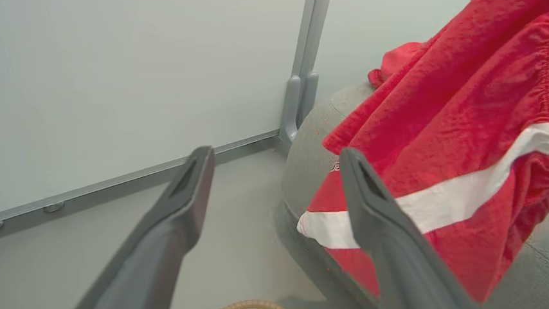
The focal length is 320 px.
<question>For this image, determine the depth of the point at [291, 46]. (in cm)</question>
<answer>The point at [291, 46] sits about 73.1 centimetres away.</answer>
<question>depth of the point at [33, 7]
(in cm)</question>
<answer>39.6 centimetres.</answer>
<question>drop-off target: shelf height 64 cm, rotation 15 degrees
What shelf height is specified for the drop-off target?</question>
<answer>64 cm</answer>
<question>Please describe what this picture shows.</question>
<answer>Two grey gripper fingers extend into view near a red garment with a white stripe, which is draped over a grey rounded surface beside pale panels and above a grey floor.</answer>
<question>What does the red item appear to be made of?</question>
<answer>It appears to be made of soft fabric.</answer>
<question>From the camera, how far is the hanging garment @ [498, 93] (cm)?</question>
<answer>About 20.7 centimetres from the camera.</answer>
